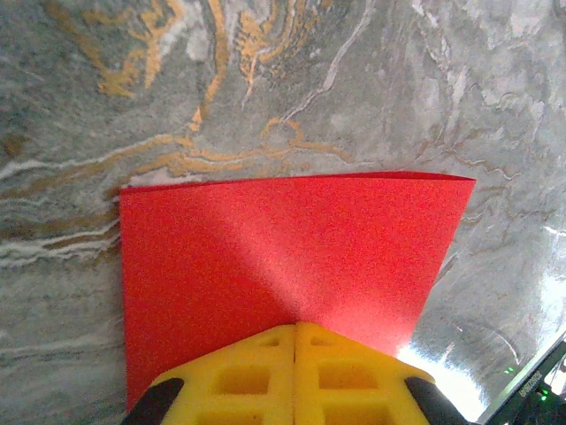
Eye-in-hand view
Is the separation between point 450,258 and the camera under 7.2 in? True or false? true
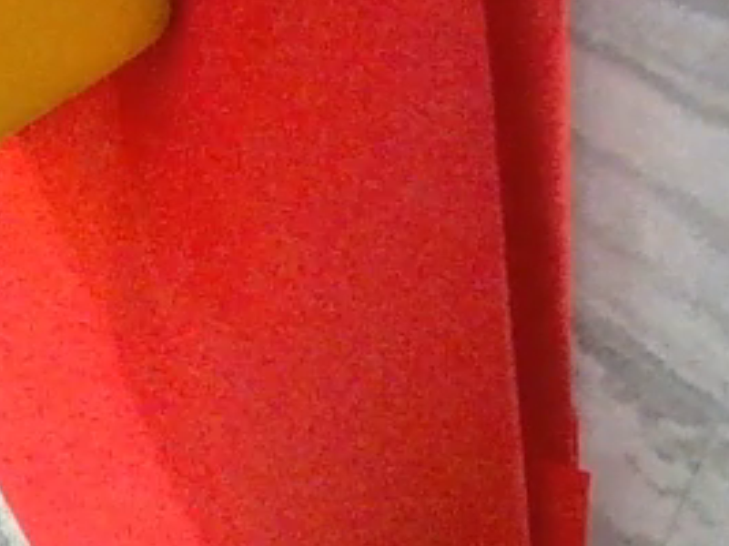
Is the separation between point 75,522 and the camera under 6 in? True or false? true
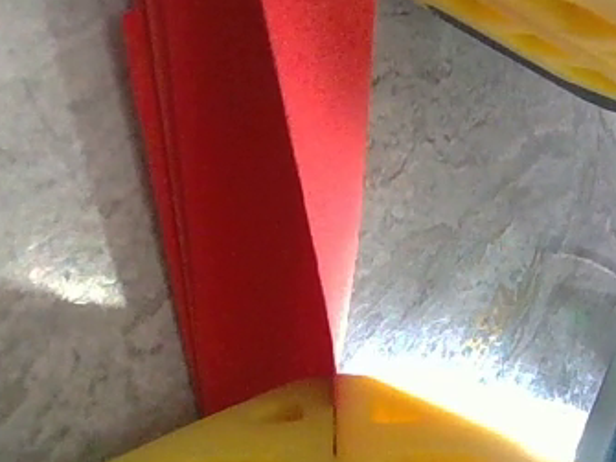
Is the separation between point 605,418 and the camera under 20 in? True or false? true
